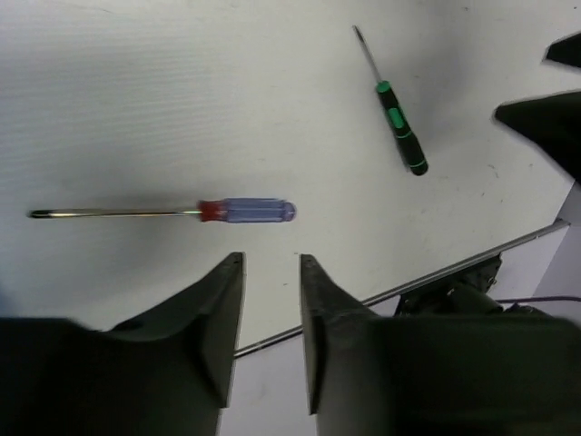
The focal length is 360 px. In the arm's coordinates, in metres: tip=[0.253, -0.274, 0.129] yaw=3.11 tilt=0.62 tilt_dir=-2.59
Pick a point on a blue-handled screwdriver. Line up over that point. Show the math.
Blue-handled screwdriver: pixel (234, 211)
Spot straight below the gripper: (188, 167)
Error right in the picture ≈ 0.025 m
Error up in the picture ≈ -0.035 m
Picture right, in the arm's axes = (cos(yaw), sin(yaw)) = (cos(3.11), sin(3.11)) = (-1.000, 0.032)
Picture up, in the arm's axes = (-sin(yaw), cos(yaw)) = (-0.032, -1.000)
Move = error right × picture right + error up × picture up = 0.025 × (-1.000, 0.032) + (-0.035) × (-0.032, -1.000) = (-0.024, 0.036) m
New position = tip + move = (0.253, -0.274) + (-0.024, 0.036) = (0.229, -0.238) m
Distance to move = √((-0.024)² + 0.036²) = 0.043 m
Lined up before the move (within 0.02 m)? 0.043 ≥ 0.02, so no
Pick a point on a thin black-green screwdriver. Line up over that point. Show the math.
Thin black-green screwdriver: pixel (408, 144)
Spot straight below the gripper: (188, 167)
Error right in the picture ≈ 0.185 m
Error up in the picture ≈ -0.012 m (measured parallel to the ground, though from here the point appears above the landing spot)
Picture right, in the arm's axes = (cos(yaw), sin(yaw)) = (cos(3.11), sin(3.11)) = (-1.000, 0.032)
Picture up, in the arm's axes = (-sin(yaw), cos(yaw)) = (-0.032, -1.000)
Move = error right × picture right + error up × picture up = 0.185 × (-1.000, 0.032) + (-0.012) × (-0.032, -1.000) = (-0.185, 0.018) m
New position = tip + move = (0.253, -0.274) + (-0.185, 0.018) = (0.068, -0.256) m
Distance to move = √((-0.185)² + 0.018²) = 0.186 m
Lined up before the move (within 0.02 m)? 0.186 ≥ 0.02, so no
